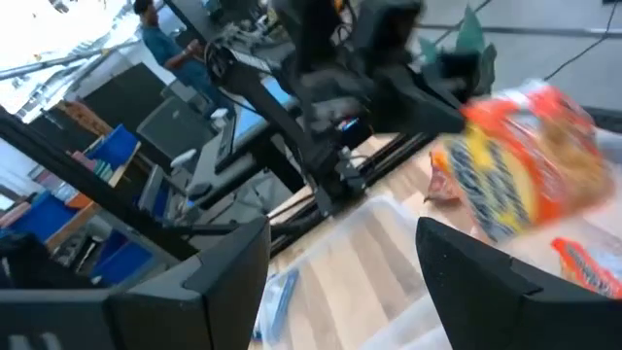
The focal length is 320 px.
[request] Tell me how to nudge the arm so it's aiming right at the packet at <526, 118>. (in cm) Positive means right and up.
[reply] [13.6, 1.7]
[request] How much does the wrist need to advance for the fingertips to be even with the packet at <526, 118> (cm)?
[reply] 12.4
